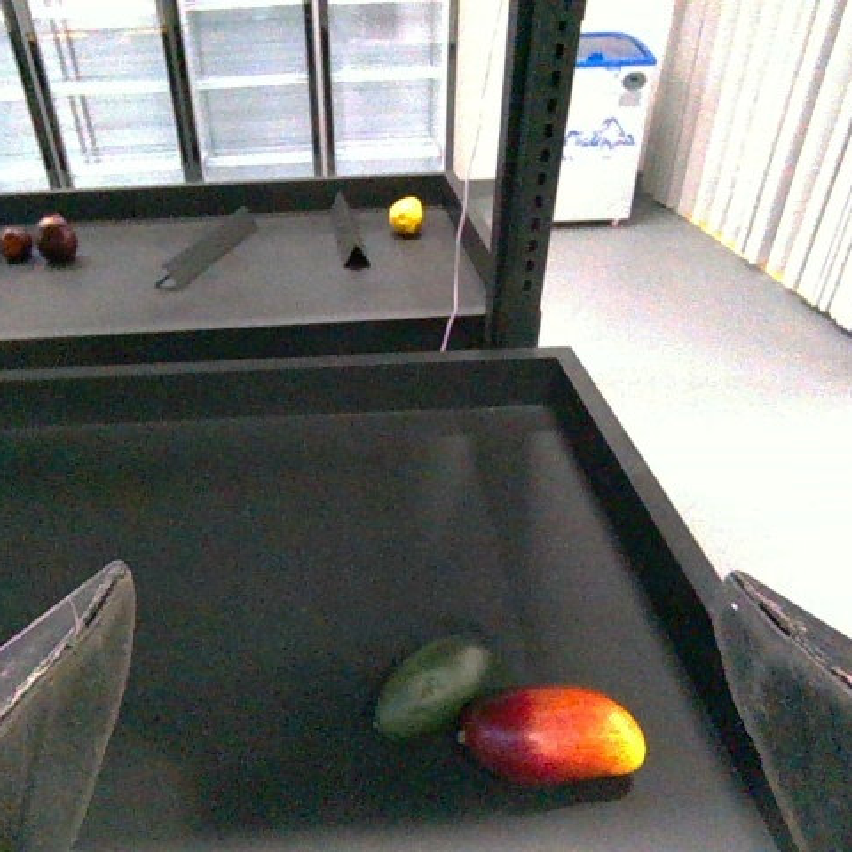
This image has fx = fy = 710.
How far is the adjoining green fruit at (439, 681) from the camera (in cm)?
50.7
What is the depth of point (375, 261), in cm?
130.3
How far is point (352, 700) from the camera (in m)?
0.539
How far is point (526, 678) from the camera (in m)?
0.552
